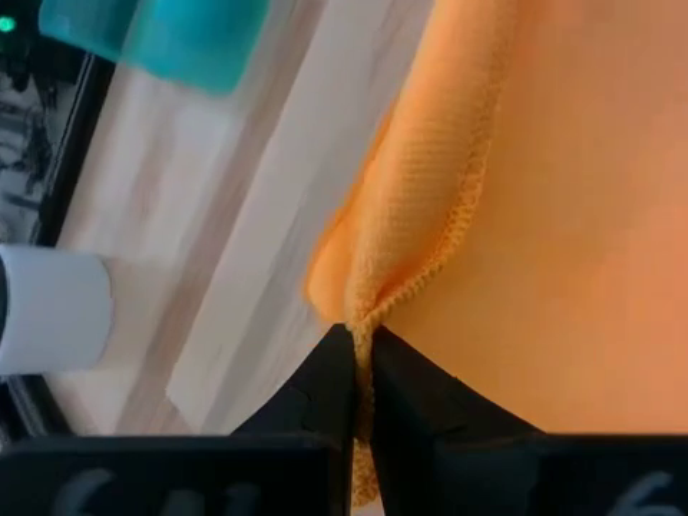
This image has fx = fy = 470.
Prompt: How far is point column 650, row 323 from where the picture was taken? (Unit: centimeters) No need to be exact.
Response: Approx. 16 cm.

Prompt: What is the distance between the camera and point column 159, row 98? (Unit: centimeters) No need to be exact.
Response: Approx. 35 cm.

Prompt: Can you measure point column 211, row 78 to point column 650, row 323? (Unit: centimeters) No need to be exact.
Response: Approx. 26 cm.

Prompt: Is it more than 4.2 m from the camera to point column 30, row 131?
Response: Nope.

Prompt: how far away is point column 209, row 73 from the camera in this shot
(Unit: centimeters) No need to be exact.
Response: Approx. 28 cm.

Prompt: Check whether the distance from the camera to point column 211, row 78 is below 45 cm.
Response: Yep.

